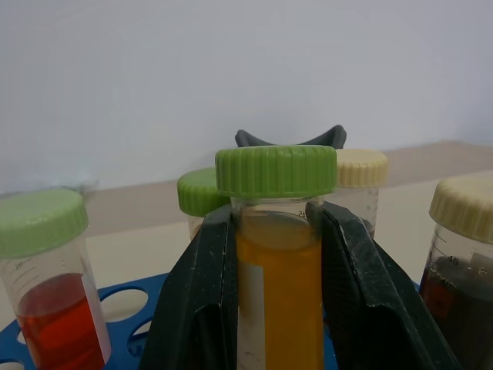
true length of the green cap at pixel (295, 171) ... 32 millimeters.
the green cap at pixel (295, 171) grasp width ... 12 millimeters.
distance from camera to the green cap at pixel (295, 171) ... 73 millimeters.
